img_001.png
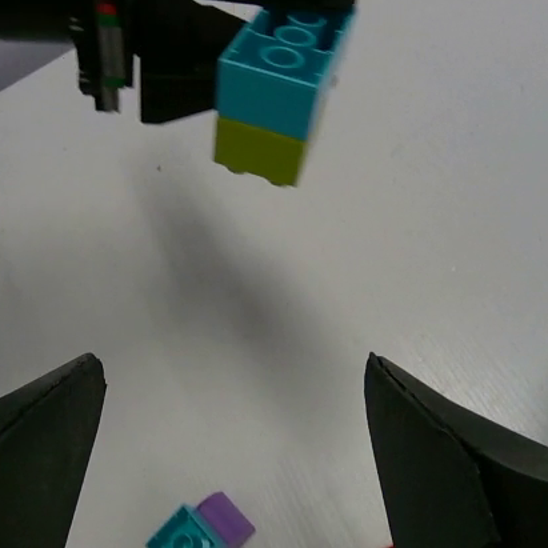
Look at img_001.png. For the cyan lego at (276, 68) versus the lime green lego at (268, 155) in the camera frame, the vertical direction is up.
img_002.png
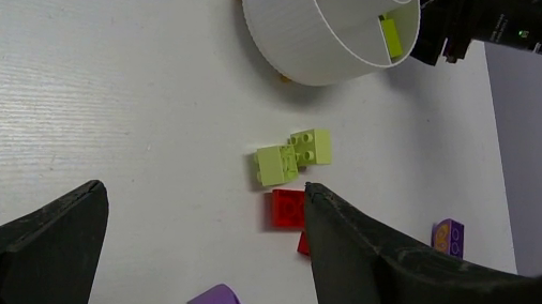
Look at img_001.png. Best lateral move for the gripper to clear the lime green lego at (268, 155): left.
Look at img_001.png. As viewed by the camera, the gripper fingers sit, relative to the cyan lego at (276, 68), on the left.
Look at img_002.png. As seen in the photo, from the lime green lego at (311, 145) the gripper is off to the left.
